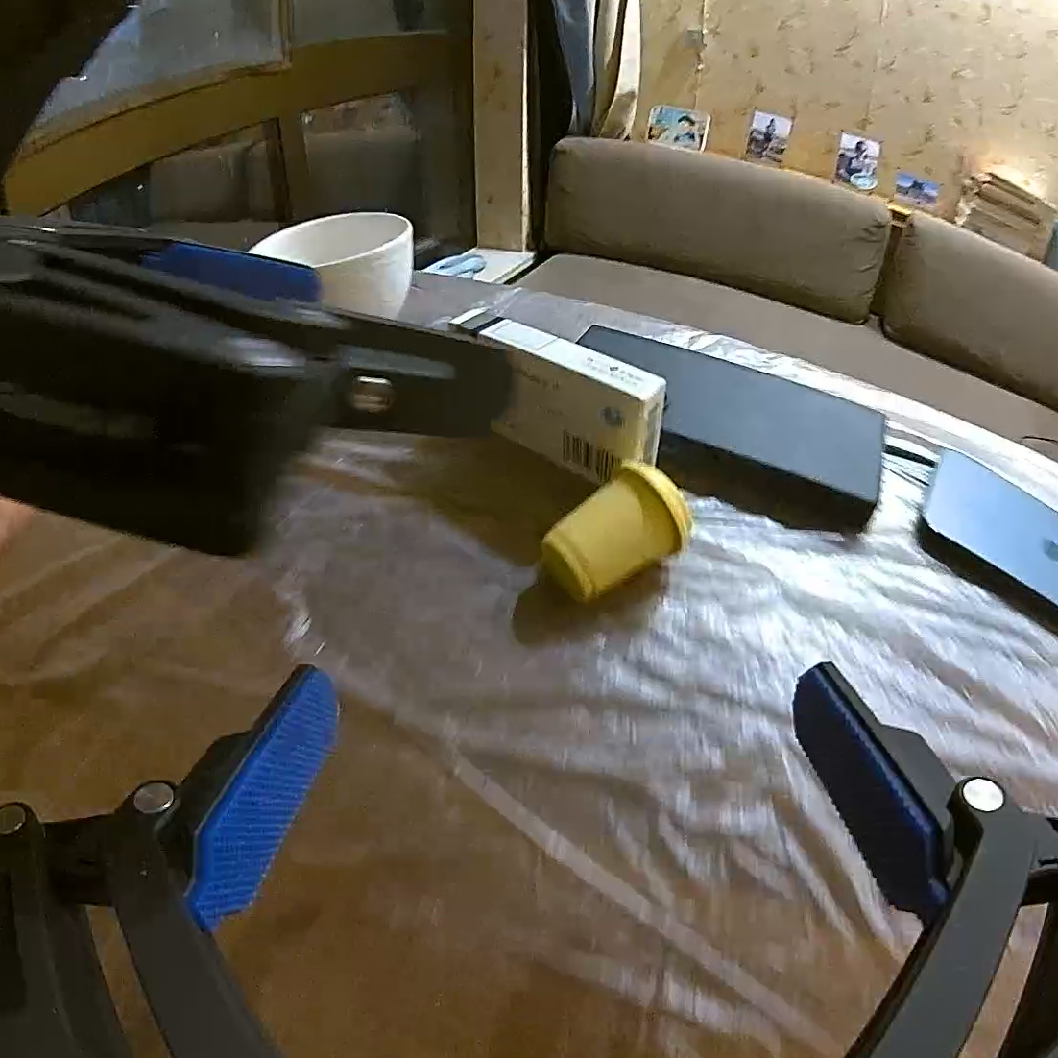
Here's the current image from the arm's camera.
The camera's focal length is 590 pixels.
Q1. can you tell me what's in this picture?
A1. a gripper with blue pads is open over a plastic-covered table holding a tipped-over yellow cup, a white box, a white cup and some flat grey items, with another dark gripper at the left and a sofa behind.

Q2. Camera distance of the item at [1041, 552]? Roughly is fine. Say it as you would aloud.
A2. twenty-one centimetres

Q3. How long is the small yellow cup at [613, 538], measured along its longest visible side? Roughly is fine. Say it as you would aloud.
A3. five centimetres

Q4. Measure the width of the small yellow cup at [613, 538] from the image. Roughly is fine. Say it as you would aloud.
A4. three centimetres

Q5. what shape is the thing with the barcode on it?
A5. it's a rectangular box.

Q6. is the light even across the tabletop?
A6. no, there's bright glare on the right side while the left is duller and browner.

